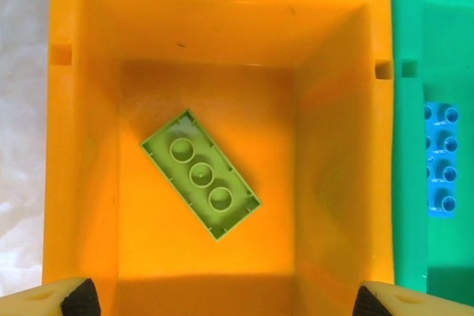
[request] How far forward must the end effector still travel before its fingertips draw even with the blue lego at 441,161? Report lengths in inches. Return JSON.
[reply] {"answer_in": 4}
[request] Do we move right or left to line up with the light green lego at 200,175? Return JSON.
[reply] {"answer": "left"}
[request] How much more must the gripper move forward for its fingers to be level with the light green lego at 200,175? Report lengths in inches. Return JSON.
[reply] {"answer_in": 4}
